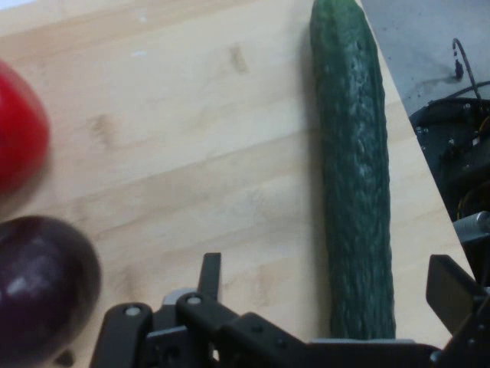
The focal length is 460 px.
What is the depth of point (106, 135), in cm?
28.8
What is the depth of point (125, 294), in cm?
27.0
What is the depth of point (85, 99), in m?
0.29
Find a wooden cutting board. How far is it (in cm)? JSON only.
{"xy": [179, 101], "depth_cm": 29.4}
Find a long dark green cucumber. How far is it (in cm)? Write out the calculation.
Location: (346, 63)
Endpoints: (323, 171), (388, 166)
Apparent span = √((388 - 323)² + (171 - 166)²) = 65 px
Physical span ≈ 3.6 cm
Depth = focal length × physical span / apparent span = 460 × 3.6 / 65 = 25.5 cm
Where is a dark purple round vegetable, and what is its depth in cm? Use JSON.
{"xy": [50, 270], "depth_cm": 21.4}
